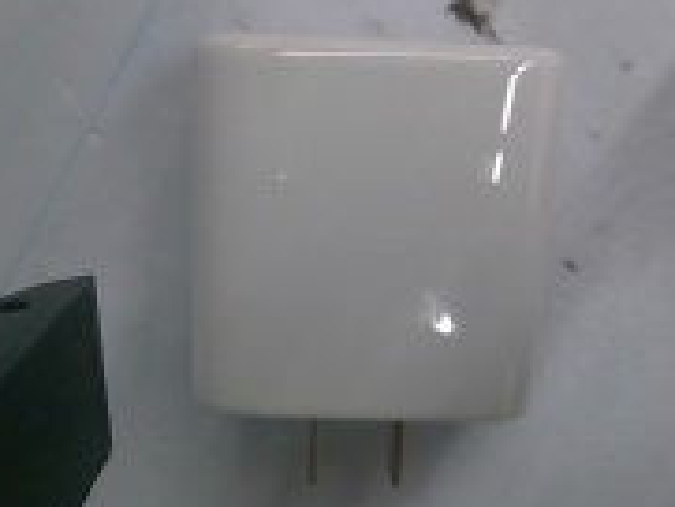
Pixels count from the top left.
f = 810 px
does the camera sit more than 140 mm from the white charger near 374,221 No.
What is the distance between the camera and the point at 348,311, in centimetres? Approximately 10.2 cm.
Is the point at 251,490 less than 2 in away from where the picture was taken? No.
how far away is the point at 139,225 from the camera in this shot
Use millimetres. Approximately 127 mm.
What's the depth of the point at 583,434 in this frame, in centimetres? Approximately 13.6 cm.
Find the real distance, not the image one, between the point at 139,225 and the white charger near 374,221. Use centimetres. Approximately 4.5 cm.
